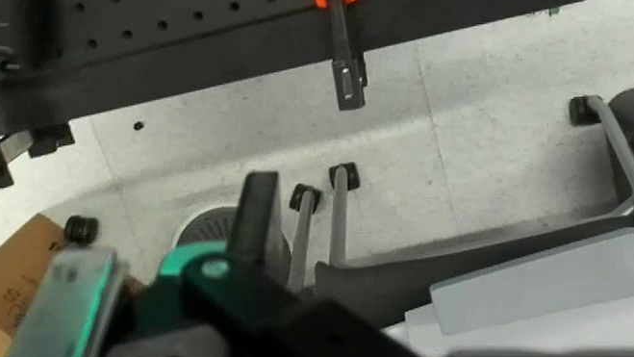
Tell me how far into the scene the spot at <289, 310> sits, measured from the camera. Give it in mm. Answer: 100 mm
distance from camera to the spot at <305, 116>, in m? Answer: 1.294 m
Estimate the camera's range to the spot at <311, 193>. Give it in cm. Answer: 131.2 cm
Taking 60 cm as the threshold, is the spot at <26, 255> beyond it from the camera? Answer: yes
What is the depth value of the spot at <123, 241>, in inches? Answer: 55.0 in
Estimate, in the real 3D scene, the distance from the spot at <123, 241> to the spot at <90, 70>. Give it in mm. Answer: 952 mm
